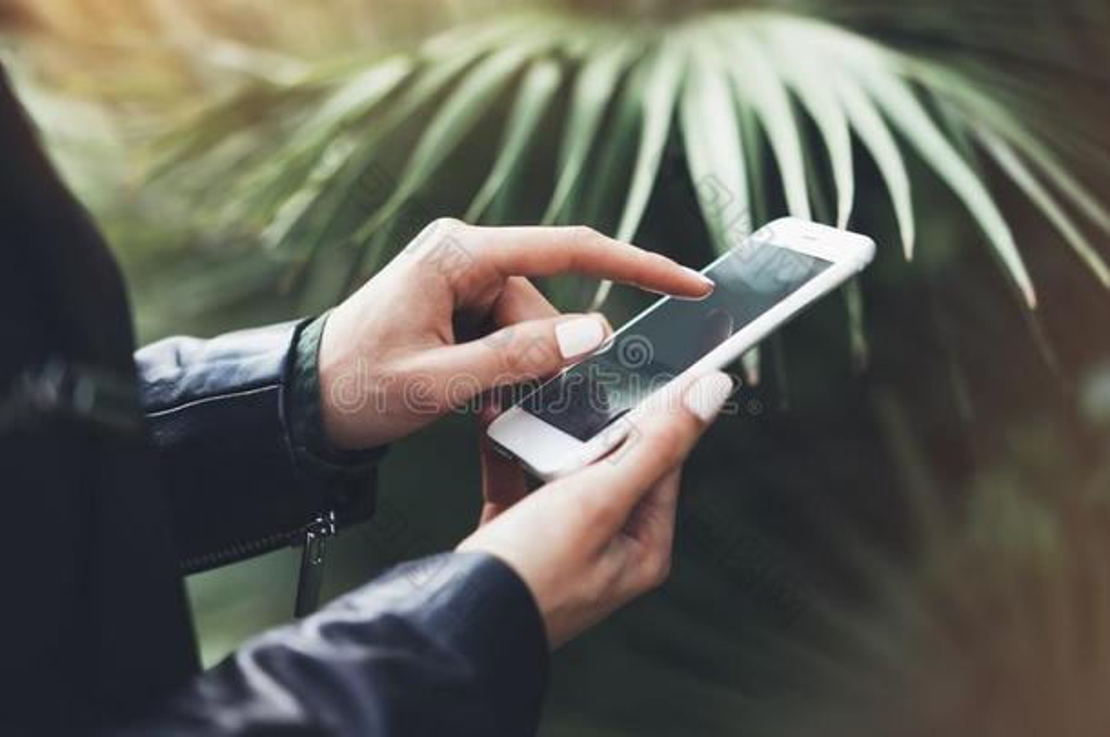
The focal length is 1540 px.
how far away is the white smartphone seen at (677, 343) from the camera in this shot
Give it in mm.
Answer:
about 465 mm
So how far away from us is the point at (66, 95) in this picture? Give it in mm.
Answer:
about 558 mm
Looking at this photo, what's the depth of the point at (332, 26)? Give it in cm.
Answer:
about 54.7 cm
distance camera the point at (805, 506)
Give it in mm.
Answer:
about 515 mm
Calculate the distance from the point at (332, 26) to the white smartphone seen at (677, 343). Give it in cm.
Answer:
about 18.2 cm
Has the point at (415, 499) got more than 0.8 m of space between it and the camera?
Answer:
no
